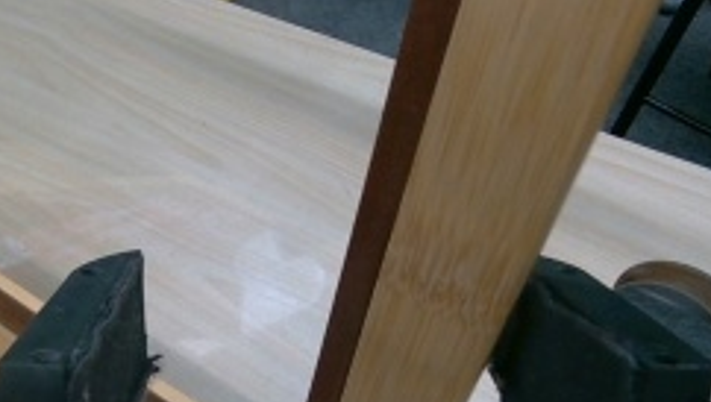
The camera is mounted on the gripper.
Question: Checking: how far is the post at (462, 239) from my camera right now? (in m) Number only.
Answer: 0.072

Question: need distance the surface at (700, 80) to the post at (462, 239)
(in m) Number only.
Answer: 1.447

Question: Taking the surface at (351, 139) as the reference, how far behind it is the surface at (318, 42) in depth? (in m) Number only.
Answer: 0.050

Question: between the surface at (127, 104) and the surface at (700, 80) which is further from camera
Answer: surface at (700, 80)

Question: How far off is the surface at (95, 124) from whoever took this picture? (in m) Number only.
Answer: 0.331

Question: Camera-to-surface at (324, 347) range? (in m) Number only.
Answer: 0.105

